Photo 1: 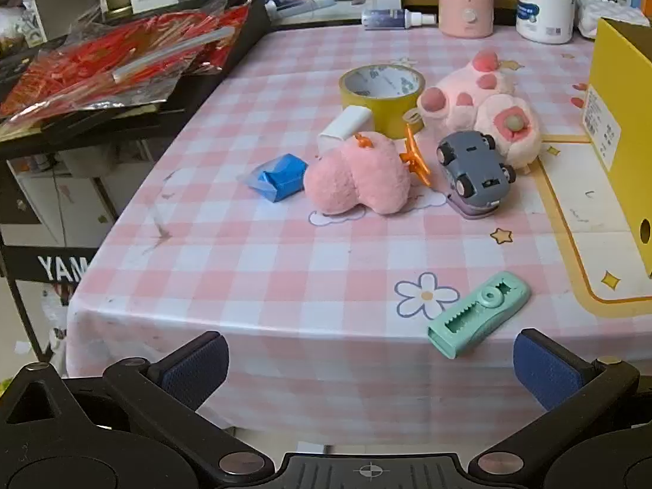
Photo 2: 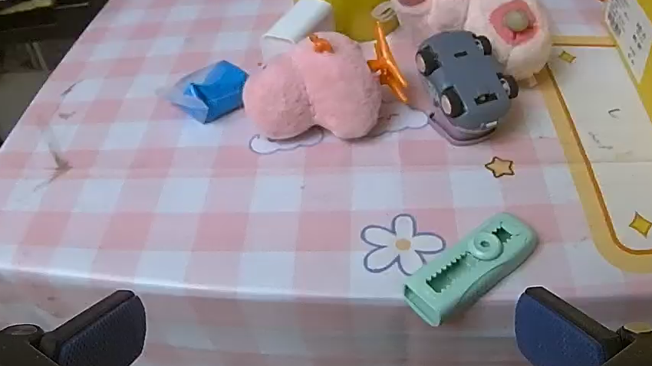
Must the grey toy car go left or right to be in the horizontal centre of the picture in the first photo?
left
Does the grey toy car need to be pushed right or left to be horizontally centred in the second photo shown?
left
